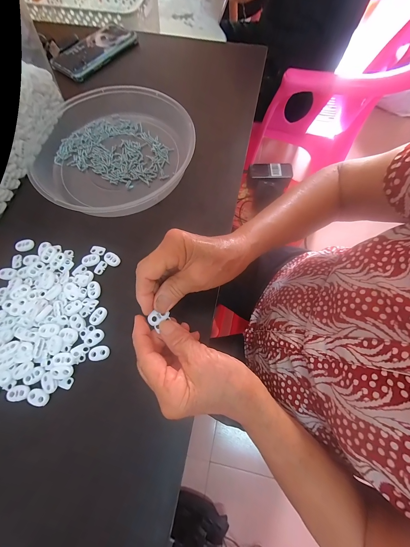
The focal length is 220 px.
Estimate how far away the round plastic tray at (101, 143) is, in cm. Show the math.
Opposite edges: (38, 154), (193, 154)
Physical span across the view ≈ 23.7 cm
Apparent span = 193 - 38 = 155 px
Distance from the camera = focal length * physical span / apparent span = 220 * 23.7 / 155 = 33.6 cm
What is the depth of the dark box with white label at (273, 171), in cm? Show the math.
Opposite edges: (248, 171), (292, 171)
Physical span across the view ≈ 13.3 cm
Apparent span = 292 - 248 = 44 px
Distance from the camera = focal length * physical span / apparent span = 220 * 13.3 / 44 = 66.5 cm
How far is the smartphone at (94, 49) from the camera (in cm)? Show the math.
Opposite edges: (61, 73), (125, 28)
Physical span across the view ≈ 15.3 cm
Apparent span = sqrt((125 - 61)^2 + (73 - 28)^2) = 78 px
Distance from the camera = focal length * physical span / apparent span = 220 * 15.3 / 78 = 43.2 cm
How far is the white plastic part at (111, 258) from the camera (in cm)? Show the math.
Opposite edges: (104, 254), (119, 264)
Physical span across the view ≈ 2.3 cm
Apparent span = sqrt((119 - 104)^2 + (264 - 254)^2) = 18 px
Distance from the camera = focal length * physical span / apparent span = 220 * 2.3 / 18 = 28.1 cm
